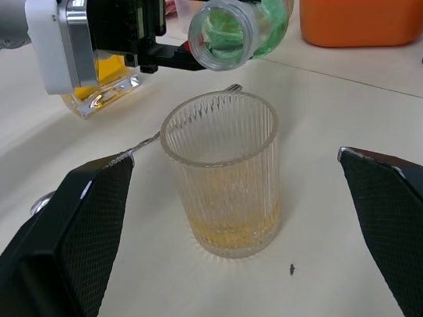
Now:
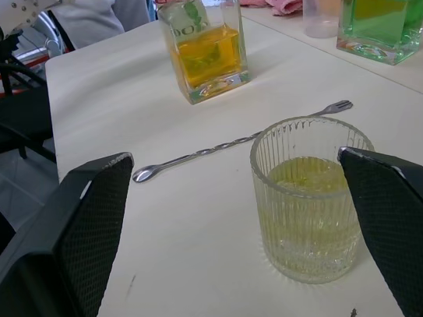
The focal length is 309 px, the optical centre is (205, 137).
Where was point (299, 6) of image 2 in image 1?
[172, 8]
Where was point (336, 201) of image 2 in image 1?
[254, 162]
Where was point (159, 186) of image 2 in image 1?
hidden
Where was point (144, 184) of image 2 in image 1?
hidden
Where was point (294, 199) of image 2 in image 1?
[215, 171]
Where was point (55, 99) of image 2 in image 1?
out of view
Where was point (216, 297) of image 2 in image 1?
[161, 305]
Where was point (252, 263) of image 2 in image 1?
[189, 257]
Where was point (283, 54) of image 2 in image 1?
hidden
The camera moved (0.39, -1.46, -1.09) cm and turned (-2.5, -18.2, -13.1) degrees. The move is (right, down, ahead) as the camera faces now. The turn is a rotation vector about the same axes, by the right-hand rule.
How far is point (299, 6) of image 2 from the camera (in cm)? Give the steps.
In image 1: (172, 8)
Lens distortion: small
Without the rotation = (172, 8) rotated by (2.5, 18.2, 13.1) degrees = (305, -5)
Shift in y = -5 − 6 = -11 px
Pixels from centre = -5 − 137 = -142 px
Depth = (focal length × move down − pixels from centre × move ahead) ÷ shift = (309 × (-1.46) − (-142) × (-1.09)) ÷ (-11) = (-451.14 − 154.78) ÷ (-11) = -605.92 ÷ (-11) = 55.1 cm
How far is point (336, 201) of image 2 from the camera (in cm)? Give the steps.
In image 1: (254, 162)
Lens distortion: small
Without the rotation = (254, 162) rotated by (2.5, 18.2, 13.1) degrees = (356, 174)
Shift in y = 174 − 201 = -27 px
Pixels from centre = 174 − 137 = 37 px
Depth = (focal length × move down − pixels from centre × move ahead) ÷ shift = (309 × (-1.46) − 37 × (-1.09)) ÷ (-27) = (-451.14 − (-40.33)) ÷ (-27) = -410.81 ÷ (-27) = 15.2 cm
